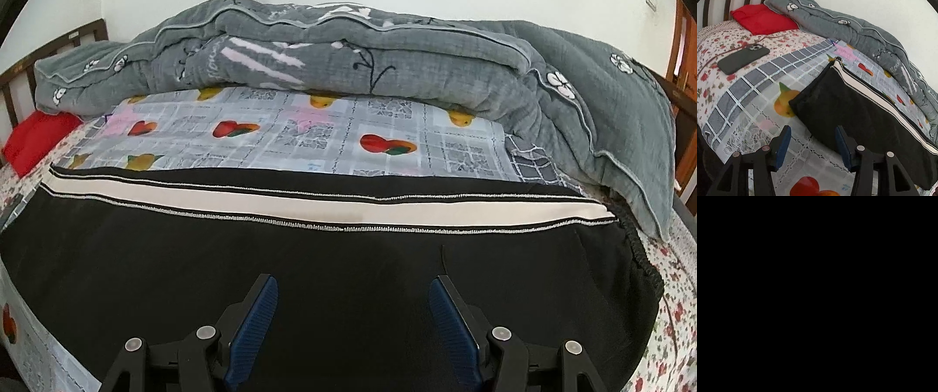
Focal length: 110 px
[request] Compared with the spot at pixel x=809, y=175, is the dark phone located at x=743, y=59 closer to the camera?
[reply] no
[request] So how far away from us is the fruit-print cloth located at x=755, y=119 in this picture? [cm] Leave out the unit.
[reply] 13.7
[request] Compute the depth of the red pillow located at x=763, y=19 in camera coordinates. [cm] Leave out the unit.
[reply] 33.9
[request] Is the separation between the spot at pixel x=771, y=107 and the camera under 24 cm?
[reply] yes
[request] Between the spot at pixel x=798, y=74 and the spot at pixel x=797, y=28, how much farther out is the latter? [cm] Leave out the unit.
[reply] 25.3
[request] please estimate depth for the spot at pixel x=781, y=37
[cm] Leave out the unit.
[reply] 34.5
[request] From the camera's point of view, is the spot at pixel x=808, y=85 or the spot at pixel x=877, y=77 farther away?
[reply] spot at pixel x=877, y=77
[request] Distance from the fruit-print cloth located at x=755, y=119 to the dark phone located at x=743, y=59? [cm] Leave out the unit.
[reply] 16.5
